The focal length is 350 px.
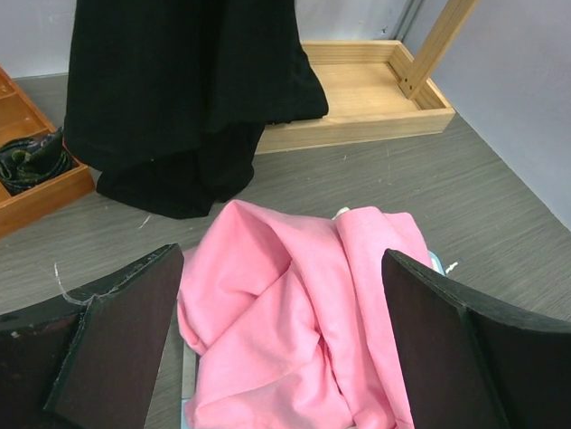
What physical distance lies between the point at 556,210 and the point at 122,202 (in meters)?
0.80

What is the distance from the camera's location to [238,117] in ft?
1.08

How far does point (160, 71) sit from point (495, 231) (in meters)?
0.57

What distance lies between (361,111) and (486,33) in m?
0.32

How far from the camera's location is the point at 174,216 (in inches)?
18.55

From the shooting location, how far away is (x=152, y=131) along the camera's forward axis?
30.9 cm

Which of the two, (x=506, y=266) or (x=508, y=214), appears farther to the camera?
(x=508, y=214)

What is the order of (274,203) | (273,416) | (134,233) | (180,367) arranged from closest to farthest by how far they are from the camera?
1. (273,416)
2. (180,367)
3. (134,233)
4. (274,203)

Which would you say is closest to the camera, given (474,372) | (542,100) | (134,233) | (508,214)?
(474,372)

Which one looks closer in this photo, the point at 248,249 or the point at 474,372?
the point at 474,372

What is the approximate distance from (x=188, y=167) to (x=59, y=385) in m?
0.36

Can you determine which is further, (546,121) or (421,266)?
(546,121)

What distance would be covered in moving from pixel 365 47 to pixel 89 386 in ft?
2.66

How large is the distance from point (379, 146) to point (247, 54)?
0.42 metres

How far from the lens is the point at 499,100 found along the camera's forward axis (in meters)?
0.74

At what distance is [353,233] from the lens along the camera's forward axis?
0.989 feet

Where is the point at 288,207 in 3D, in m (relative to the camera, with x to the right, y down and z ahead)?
(0.005, -0.010, 0.535)

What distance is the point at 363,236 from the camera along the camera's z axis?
11.86 inches

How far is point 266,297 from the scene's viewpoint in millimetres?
305

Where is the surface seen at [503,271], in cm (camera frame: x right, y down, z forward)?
(34.2, 8.9, 54.9)

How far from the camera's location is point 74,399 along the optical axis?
7.5 centimetres

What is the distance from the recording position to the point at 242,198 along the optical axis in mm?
526

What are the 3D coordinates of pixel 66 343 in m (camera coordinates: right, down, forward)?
(-0.045, 0.026, 0.072)
